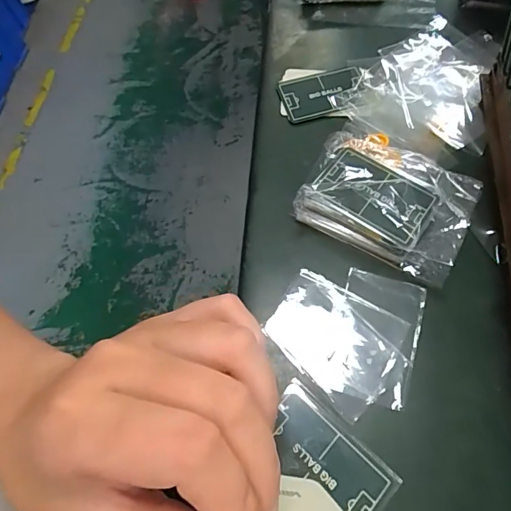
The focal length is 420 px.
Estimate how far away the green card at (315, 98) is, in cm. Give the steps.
Edges: (277, 92), (361, 78)
Actual span ≈ 8.1 cm
Apparent span = √((361 - 277)² + (92 - 78)²) = 85 px
Depth = focal length · actual span / apparent span = 420 · 8.1 / 85 = 40.0 cm
